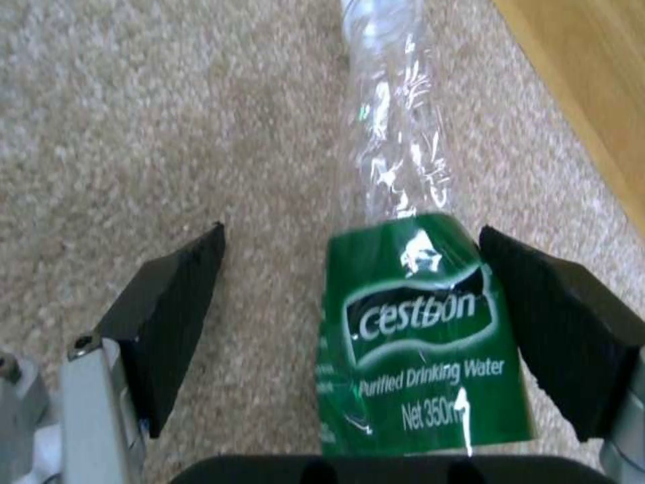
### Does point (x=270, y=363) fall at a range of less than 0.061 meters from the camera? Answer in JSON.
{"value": false}

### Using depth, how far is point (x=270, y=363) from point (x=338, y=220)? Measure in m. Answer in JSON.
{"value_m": 0.049}

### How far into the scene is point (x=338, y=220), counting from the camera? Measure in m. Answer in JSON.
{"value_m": 0.132}

